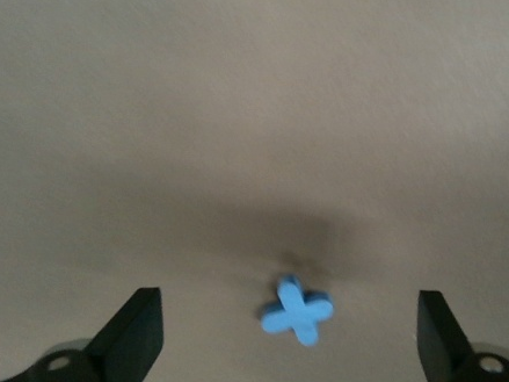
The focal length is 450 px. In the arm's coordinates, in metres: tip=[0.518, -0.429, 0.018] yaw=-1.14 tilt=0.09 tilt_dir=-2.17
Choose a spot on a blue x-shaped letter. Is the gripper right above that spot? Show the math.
Blue x-shaped letter: pixel (295, 309)
Spot straight below the gripper: (290, 297)
Offset right in the picture ≈ 0.002 m
Offset up in the picture ≈ -0.006 m
Picture right, in the arm's axes = (cos(yaw), sin(yaw)) = (cos(-1.14), sin(-1.14)) = (0.418, -0.909)
Picture up, in the arm's axes = (-sin(yaw), cos(yaw)) = (0.909, 0.418)
Move = offset right * picture right + offset up * picture up = 0.002 * (0.418, -0.909) + (-0.006) * (0.909, 0.418) = (-0.005, -0.004) m
Target = tip + move = (0.518, -0.429) + (-0.005, -0.004) = (0.513, -0.433) m
Distance to move = sqrt((-0.005)^2 + (-0.004)^2) = 0.006 m
Lined up (within 0.02 m)? 0.006 < 0.02, so yes
